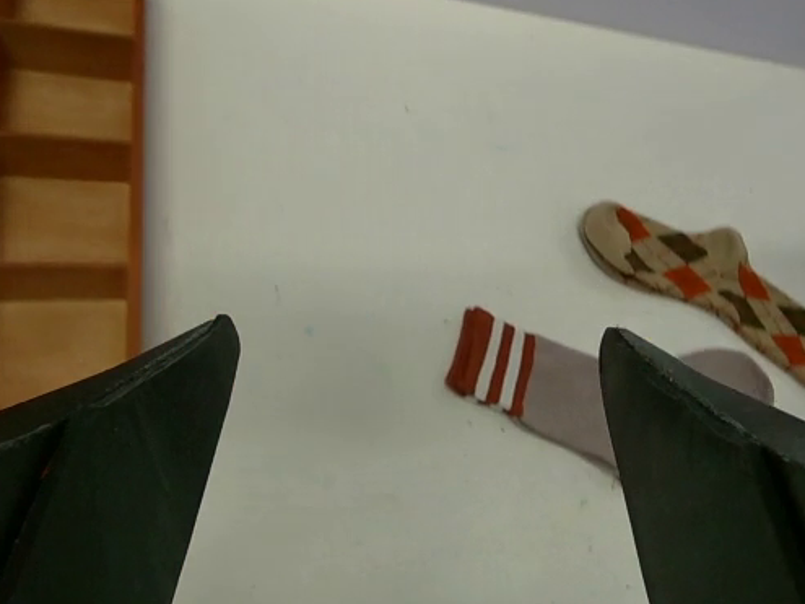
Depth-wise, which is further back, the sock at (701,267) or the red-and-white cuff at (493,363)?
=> The sock
